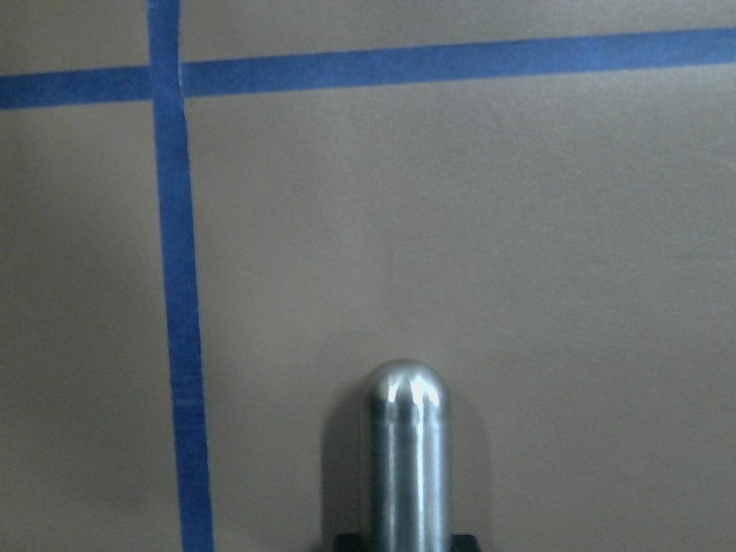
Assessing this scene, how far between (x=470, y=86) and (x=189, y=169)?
0.083 meters

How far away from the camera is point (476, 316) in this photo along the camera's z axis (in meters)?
0.153

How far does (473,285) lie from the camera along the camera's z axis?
0.153 meters

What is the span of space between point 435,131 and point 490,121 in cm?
1.6

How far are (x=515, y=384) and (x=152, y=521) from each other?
4.54 inches

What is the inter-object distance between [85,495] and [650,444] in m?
0.167

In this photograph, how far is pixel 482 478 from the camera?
0.155 metres

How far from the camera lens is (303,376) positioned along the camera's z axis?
156 millimetres

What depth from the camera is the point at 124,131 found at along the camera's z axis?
154 mm

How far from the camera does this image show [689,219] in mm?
149

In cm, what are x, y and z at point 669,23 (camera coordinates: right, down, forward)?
(8.3, -7.0, 14.7)

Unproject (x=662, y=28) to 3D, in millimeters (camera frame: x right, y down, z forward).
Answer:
(81, -69, 147)

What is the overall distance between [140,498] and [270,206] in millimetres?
95

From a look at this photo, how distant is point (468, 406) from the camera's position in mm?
155

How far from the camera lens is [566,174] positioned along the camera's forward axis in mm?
150

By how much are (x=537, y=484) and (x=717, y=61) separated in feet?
0.423

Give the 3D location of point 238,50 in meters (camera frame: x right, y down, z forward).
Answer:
(-0.037, -0.065, 0.152)

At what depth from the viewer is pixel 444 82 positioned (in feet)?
0.492
